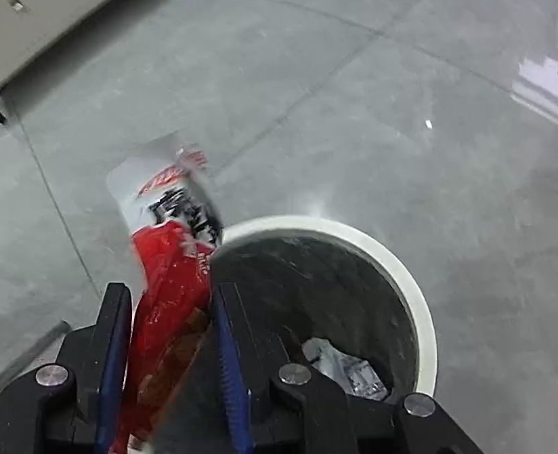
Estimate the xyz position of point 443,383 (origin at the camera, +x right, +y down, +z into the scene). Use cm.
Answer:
(22.6, 20.2, 49.1)

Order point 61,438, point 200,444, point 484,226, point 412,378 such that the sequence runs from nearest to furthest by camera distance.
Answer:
point 61,438 < point 412,378 < point 200,444 < point 484,226

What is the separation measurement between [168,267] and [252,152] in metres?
0.682

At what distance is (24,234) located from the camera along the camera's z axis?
844mm

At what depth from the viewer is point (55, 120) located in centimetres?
106.8

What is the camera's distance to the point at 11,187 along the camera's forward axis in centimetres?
96.3

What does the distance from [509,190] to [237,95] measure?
59.6 cm

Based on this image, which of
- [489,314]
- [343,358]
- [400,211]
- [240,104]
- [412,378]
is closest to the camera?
[412,378]

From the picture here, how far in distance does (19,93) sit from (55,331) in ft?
3.524

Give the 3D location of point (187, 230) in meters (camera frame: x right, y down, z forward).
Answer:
(-0.029, 0.001, 0.131)

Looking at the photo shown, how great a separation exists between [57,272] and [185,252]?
2.488ft

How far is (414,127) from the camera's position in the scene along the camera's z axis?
71.0cm

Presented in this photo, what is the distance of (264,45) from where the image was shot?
958 mm

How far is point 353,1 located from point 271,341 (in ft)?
3.517

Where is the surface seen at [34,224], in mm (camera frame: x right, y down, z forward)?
(-564, 2, 851)

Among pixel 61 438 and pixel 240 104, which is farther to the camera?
pixel 240 104

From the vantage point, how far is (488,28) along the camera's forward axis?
785mm

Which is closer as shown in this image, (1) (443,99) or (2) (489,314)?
(2) (489,314)

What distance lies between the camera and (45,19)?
3.563 ft

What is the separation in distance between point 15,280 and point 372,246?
2.577 ft

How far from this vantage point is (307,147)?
0.754 m

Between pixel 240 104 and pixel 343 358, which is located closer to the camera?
pixel 343 358

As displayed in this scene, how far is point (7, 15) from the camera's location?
0.990m
